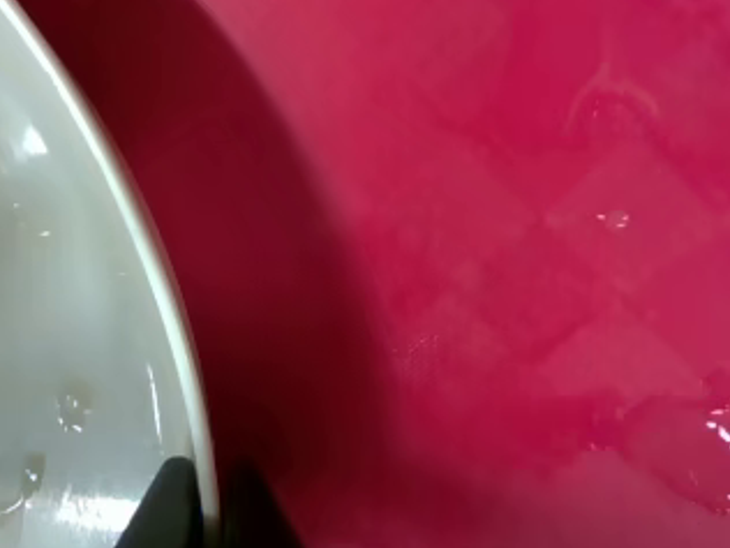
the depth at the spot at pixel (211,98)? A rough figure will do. About 3 inches
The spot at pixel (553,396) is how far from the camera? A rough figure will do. About 4 inches
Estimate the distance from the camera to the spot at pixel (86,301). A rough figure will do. About 4 inches
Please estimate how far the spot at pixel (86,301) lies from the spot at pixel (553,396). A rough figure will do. About 2 inches
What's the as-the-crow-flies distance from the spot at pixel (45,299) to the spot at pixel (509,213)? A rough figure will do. About 2 inches
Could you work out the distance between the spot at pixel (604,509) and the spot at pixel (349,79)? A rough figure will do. About 2 inches
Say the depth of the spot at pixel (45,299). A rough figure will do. About 4 inches
